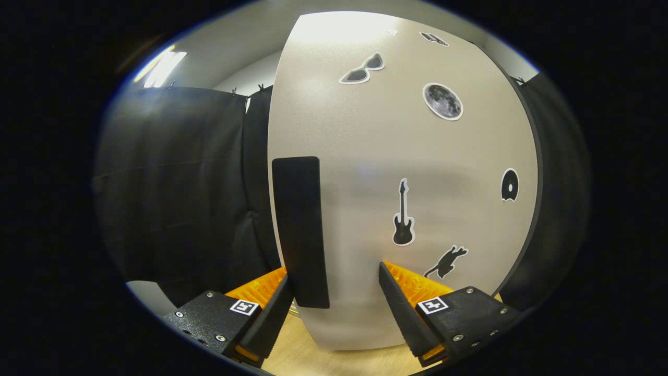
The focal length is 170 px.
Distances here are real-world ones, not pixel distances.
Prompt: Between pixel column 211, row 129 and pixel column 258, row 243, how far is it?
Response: about 90.9 cm

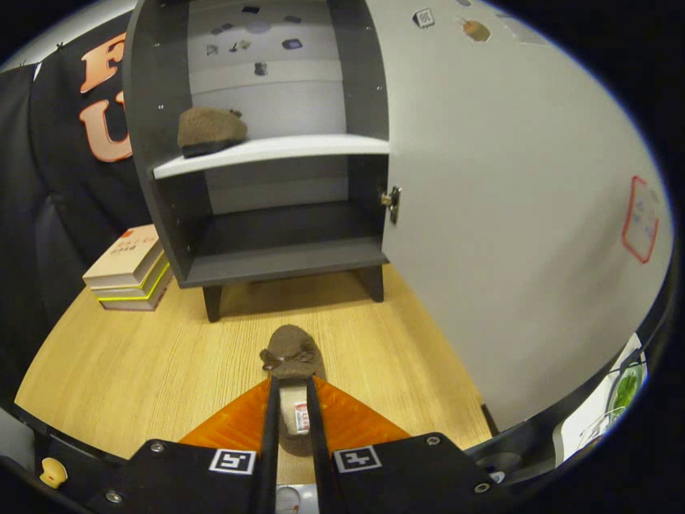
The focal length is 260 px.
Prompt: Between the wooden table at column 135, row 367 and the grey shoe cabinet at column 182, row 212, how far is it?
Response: about 31.9 cm

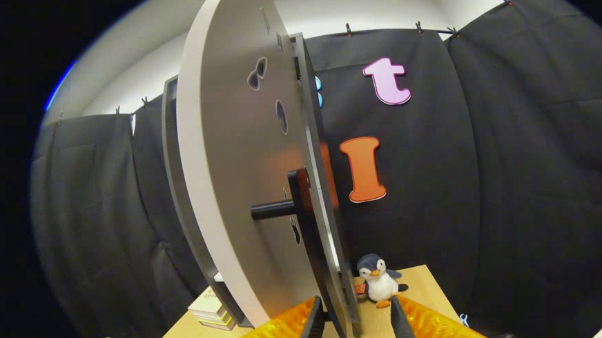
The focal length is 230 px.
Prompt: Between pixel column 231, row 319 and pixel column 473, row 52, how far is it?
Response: about 161.6 cm

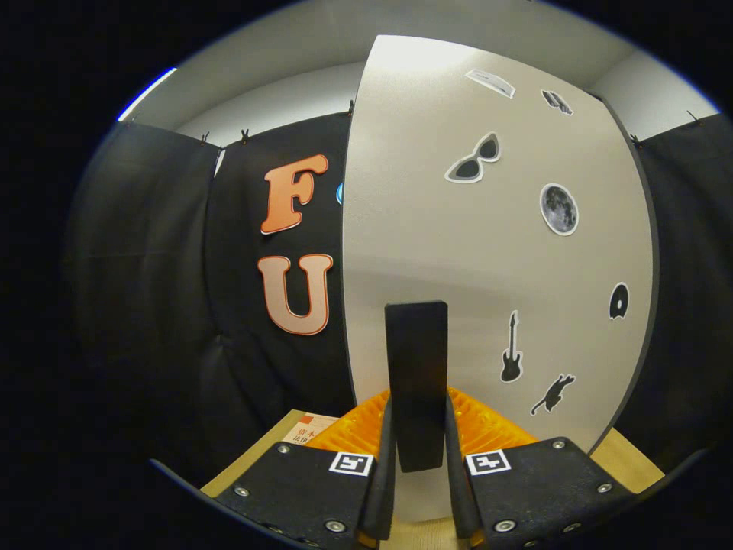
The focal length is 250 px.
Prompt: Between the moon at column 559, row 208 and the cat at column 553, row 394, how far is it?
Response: about 20.3 cm

